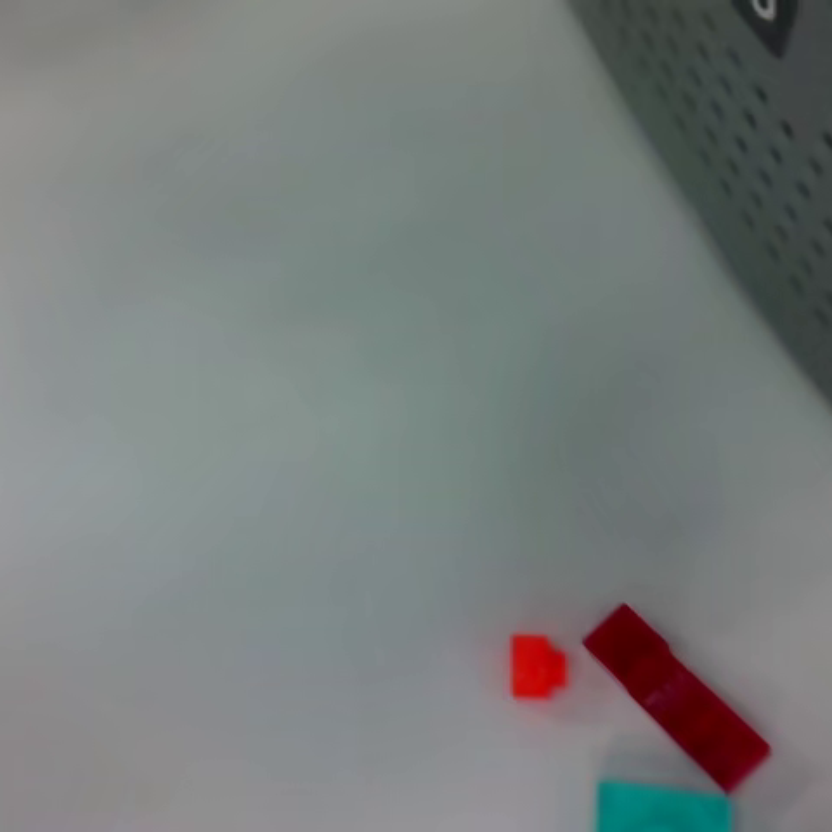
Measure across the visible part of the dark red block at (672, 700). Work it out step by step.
True size ≈ 1.5 cm
Endpoints: (655, 718), (696, 676)
Size in pixels = √((696 − 655)² + (718 − 676)²) = 59 px
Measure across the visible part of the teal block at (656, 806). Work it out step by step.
True size ≈ 3.2 cm
Endpoints: (598, 806), (730, 806)
Size in pixels = 730 − 598 = 132 px
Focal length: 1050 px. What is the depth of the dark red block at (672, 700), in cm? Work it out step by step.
Depth = focal length × true size / size in pixels = 1050 × 1.5 / 59 = 26.7 cm
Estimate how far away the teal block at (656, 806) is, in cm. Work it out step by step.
Depth = focal length × true size / size in pixels = 1050 × 3.2 / 132 = 25.5 cm
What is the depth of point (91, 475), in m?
0.317
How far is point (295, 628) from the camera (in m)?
0.296
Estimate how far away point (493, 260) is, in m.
0.317
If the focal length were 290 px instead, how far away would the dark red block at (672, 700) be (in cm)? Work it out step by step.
Depth = focal length × true size / size in pixels = 290 × 1.5 / 59 = 7.4 cm
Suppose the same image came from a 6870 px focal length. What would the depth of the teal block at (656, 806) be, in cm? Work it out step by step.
Depth = focal length × true size / size in pixels = 6870 × 3.2 / 132 = 166.5 cm
